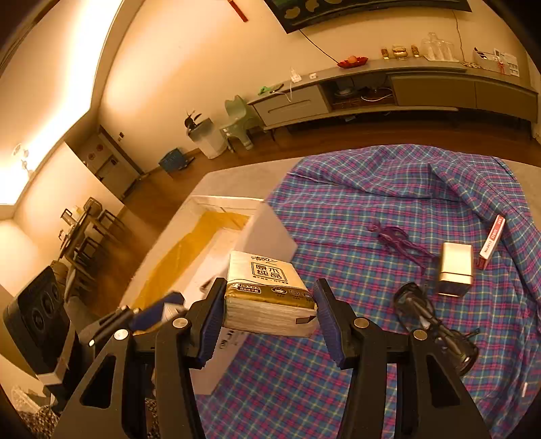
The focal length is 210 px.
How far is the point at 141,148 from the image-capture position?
11.771 ft

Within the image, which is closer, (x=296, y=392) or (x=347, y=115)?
(x=296, y=392)

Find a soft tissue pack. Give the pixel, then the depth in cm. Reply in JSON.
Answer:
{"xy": [267, 294], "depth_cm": 10.7}

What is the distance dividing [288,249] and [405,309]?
0.201 metres

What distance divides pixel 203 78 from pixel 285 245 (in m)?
2.283

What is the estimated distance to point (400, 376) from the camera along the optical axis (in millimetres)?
55

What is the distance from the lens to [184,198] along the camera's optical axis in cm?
209.6

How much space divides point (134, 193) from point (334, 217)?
5.245 m

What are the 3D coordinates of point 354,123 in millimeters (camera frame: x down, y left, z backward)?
(-813, -645, -1357)

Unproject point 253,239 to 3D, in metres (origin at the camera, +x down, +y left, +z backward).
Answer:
(0.013, 0.023, -0.270)

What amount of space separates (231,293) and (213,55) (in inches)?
87.90

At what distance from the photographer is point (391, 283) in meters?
0.237

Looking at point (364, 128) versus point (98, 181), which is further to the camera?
point (98, 181)

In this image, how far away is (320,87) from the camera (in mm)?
1143

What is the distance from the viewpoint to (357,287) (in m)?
0.260

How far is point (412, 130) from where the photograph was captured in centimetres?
100.2

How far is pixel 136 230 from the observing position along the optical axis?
2415mm

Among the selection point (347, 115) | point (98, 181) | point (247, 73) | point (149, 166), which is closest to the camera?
point (347, 115)
